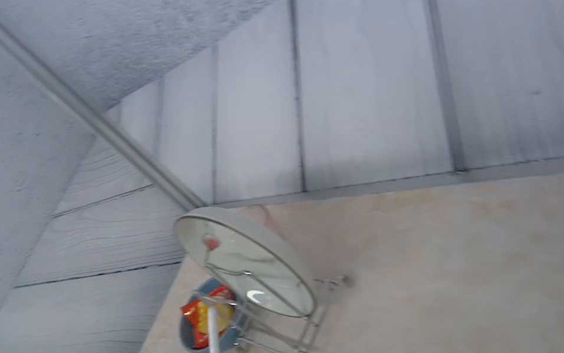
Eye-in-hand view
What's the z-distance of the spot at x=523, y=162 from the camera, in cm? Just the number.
45.6

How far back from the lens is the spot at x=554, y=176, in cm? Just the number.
43.3

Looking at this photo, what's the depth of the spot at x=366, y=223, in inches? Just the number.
20.7

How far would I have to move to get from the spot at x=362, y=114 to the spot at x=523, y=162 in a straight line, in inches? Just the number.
6.7

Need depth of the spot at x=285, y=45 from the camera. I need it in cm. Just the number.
49.6

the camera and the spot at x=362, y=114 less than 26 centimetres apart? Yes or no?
No.

